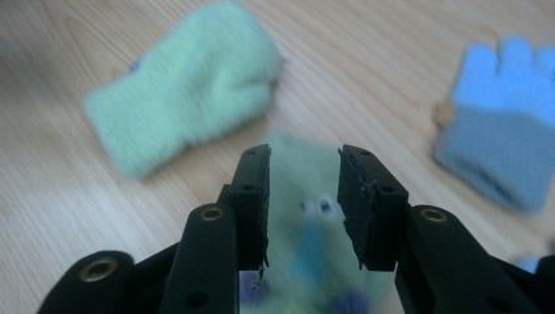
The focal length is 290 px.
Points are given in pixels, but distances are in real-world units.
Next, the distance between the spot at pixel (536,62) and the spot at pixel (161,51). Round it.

24 centimeters

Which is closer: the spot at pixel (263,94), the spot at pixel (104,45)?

the spot at pixel (263,94)

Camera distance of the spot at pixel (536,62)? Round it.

19 centimeters

